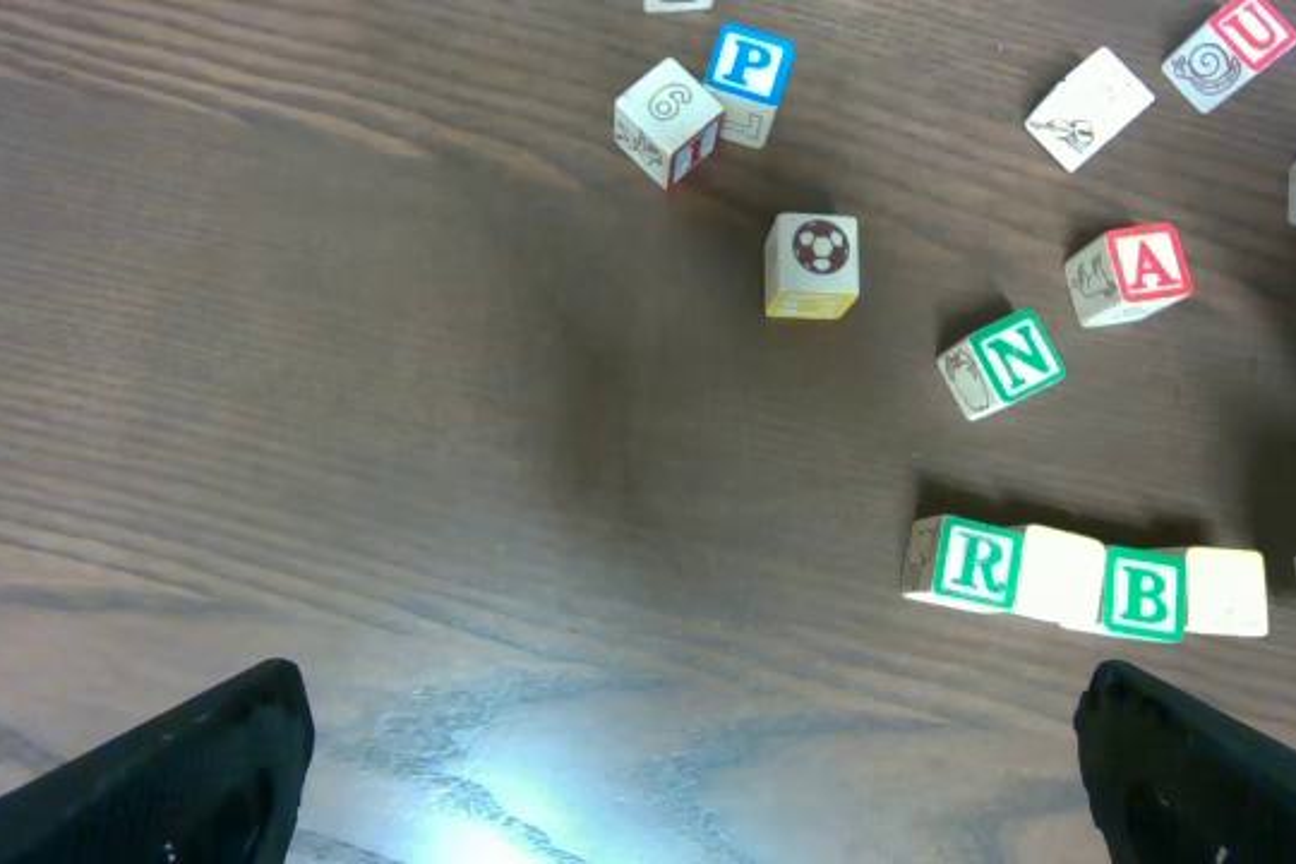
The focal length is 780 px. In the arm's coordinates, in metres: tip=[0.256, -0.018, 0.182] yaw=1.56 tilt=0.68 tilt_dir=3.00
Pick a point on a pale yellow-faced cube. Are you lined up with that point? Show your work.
Pale yellow-faced cube: pixel (812, 241)
Spot straight below the gripper: (627, 638)
Offset right in the picture ≈ 0.062 m
Offset up in the picture ≈ 0.143 m
Picture right, in the arm's axes = (cos(yaw), sin(yaw)) = (cos(1.56), sin(1.56)) = (0.011, 1.000)
Picture up, in the arm's axes = (-sin(yaw), cos(yaw)) = (-1.000, 0.011)
Move = offset right × picture right + offset up × picture up = 0.062 × (0.011, 1.000) + 0.143 × (-1.000, 0.011) = (-0.142, 0.064) m
New position = tip + move = (0.256, -0.018) + (-0.142, 0.064) = (0.114, 0.046) m
Length of the move = √((-0.142)² + 0.064²) = 0.156 m
Lined up (within 0.02 m)? 0.156 ≥ 0.02, so no
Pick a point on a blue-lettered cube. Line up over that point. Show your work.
Blue-lettered cube: pixel (754, 56)
Spot straight below the gripper: (627, 638)
Offset right in the picture ≈ 0.041 m
Offset up in the picture ≈ 0.216 m
Picture right, in the arm's axes = (cos(yaw), sin(yaw)) = (cos(1.56), sin(1.56)) = (0.011, 1.000)
Picture up, in the arm's axes = (-sin(yaw), cos(yaw)) = (-1.000, 0.011)
Move = offset right × picture right + offset up × picture up = 0.041 × (0.011, 1.000) + 0.216 × (-1.000, 0.011) = (-0.216, 0.043) m
New position = tip + move = (0.256, -0.018) + (-0.216, 0.043) = (0.040, 0.025) m
Length of the move = √((-0.216)² + 0.043²) = 0.220 m
Lined up to begin with (within 0.02 m)? 0.220 ≥ 0.02, so no
